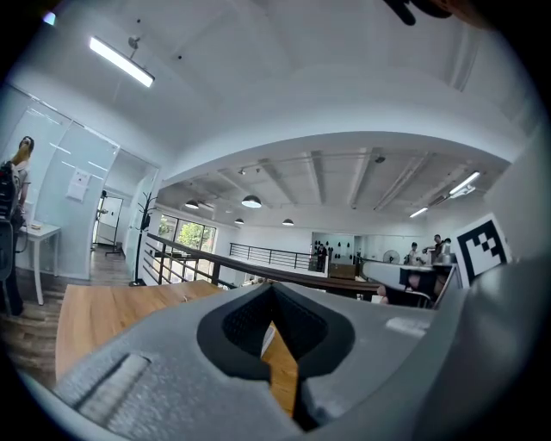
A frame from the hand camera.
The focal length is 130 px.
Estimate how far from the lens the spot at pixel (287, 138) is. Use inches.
45.1 inches or so.
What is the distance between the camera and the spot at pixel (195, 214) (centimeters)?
Maybe 573.0 centimeters.
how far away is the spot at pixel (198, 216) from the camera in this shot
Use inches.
Looks like 230.7 inches.
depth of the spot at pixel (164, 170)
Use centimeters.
Close to 224.6 centimeters.
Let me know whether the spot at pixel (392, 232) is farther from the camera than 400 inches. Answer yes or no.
No.
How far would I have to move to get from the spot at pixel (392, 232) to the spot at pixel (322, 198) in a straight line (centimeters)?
roughly 414.8 centimeters
